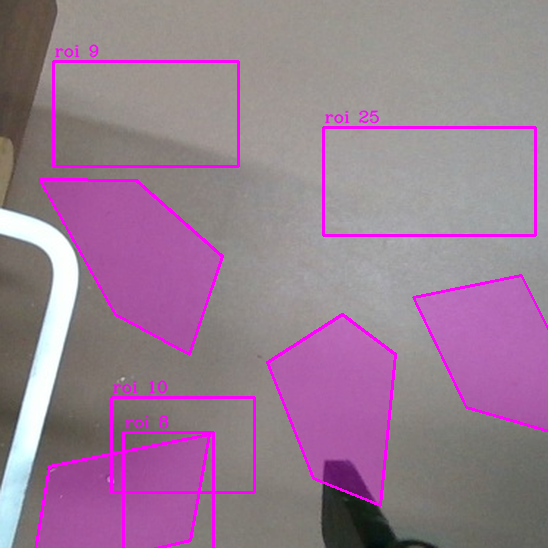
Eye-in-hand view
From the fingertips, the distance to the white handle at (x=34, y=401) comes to 102 millimeters.
